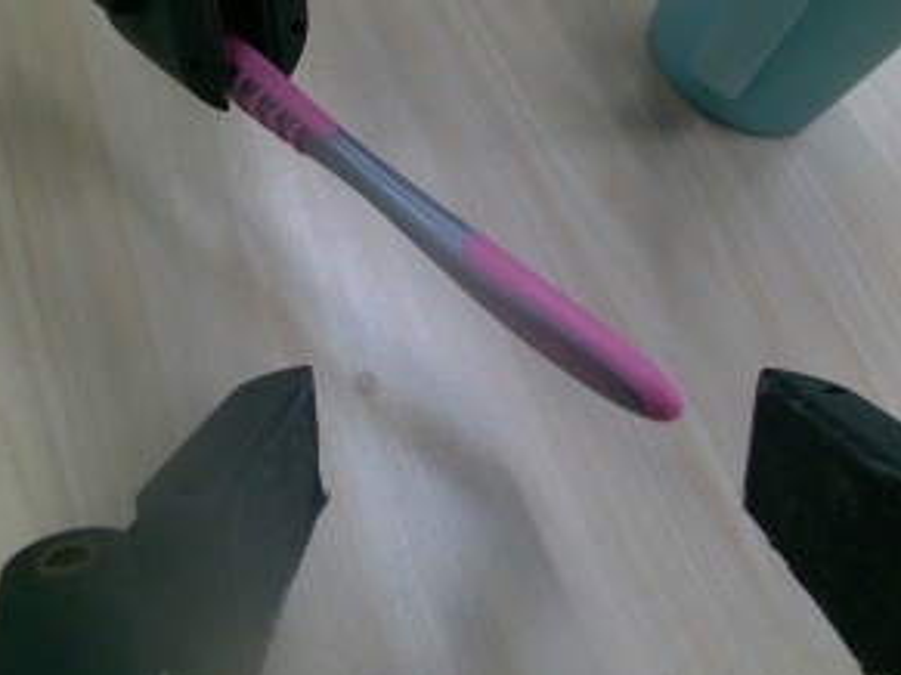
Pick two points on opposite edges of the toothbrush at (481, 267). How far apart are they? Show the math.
Physical size ≈ 10.1 cm
Endpoints: (236, 74), (674, 419)
Size in the image = √((674 - 236)² + (419 - 74)²) = 558 px
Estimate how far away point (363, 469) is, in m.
0.152
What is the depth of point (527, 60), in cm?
21.5
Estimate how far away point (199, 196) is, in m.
0.170
